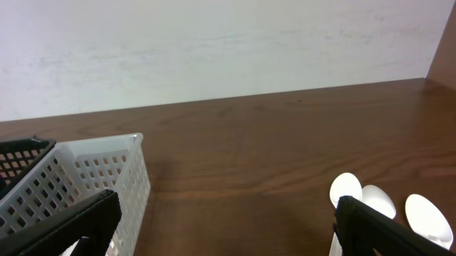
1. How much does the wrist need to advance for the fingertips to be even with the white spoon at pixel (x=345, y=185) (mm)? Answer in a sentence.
Along where the gripper points, the separation between its tips and the white spoon at pixel (x=345, y=185) is 170 millimetres.
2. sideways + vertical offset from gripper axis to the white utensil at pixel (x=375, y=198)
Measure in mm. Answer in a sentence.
Aligning the claw with the white utensil at pixel (x=375, y=198) in the end effector's frame takes 186 millimetres to the right and 129 millimetres down.
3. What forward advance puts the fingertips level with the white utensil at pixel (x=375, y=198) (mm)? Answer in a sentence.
Ignoring sideways offset, the white utensil at pixel (x=375, y=198) is ahead of the fingertips along the gripper's pointing direction by 152 millimetres.
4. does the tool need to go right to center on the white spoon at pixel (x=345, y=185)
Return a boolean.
true
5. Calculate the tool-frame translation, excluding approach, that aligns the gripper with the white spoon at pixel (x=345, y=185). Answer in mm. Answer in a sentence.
In gripper coordinates, pointing the fingers straight at the white spoon at pixel (x=345, y=185) calls for a shift of 156 millimetres to the right and 123 millimetres down.
